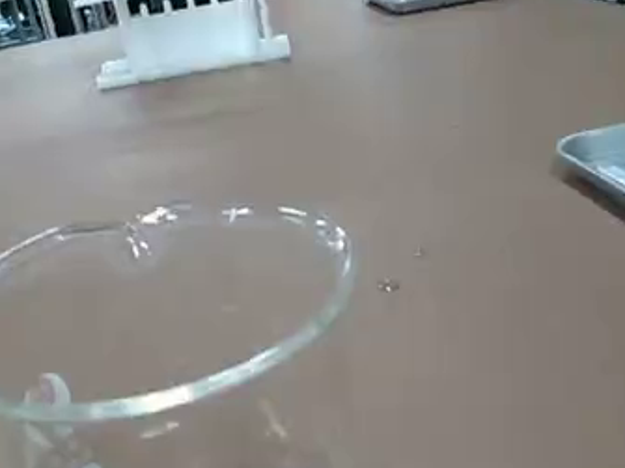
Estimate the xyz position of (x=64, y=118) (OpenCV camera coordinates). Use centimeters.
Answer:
(-24.9, -11.6, 71.6)

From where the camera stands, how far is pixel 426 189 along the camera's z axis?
0.410m

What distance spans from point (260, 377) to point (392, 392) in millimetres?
57

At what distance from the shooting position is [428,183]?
41.9cm

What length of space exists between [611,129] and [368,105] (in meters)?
0.225

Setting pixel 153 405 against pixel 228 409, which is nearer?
pixel 153 405

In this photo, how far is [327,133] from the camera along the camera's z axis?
536 mm

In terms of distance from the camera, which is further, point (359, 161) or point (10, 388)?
point (359, 161)

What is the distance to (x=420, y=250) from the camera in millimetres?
344

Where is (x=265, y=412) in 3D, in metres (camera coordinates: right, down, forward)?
(-0.014, 0.053, 0.212)

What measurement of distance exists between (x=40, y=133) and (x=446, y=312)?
51.0 cm

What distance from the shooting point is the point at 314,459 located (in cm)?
21.2

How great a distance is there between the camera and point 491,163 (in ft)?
1.413

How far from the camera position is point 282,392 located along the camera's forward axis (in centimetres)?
22.0

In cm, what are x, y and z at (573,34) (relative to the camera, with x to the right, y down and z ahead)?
(25.0, -19.2, 70.8)

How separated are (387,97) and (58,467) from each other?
1.545 feet

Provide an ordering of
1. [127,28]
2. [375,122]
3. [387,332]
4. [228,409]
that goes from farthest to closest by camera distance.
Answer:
[127,28] > [375,122] > [387,332] > [228,409]

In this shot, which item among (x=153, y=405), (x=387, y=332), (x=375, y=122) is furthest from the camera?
(x=375, y=122)

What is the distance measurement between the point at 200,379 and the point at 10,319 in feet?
0.224

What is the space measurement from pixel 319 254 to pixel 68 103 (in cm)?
58.4

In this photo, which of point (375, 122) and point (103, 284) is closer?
point (103, 284)

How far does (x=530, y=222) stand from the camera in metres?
0.354

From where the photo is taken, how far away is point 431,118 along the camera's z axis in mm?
529
